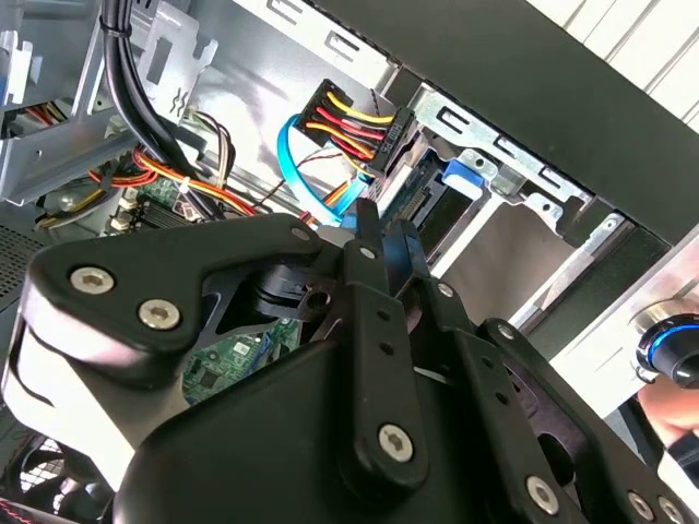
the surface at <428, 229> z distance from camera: 0.19 meters
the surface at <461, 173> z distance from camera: 0.18 meters
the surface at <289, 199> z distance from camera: 0.35 meters
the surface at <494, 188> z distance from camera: 0.18 meters
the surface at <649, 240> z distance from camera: 0.17 meters
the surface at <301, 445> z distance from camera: 0.06 meters
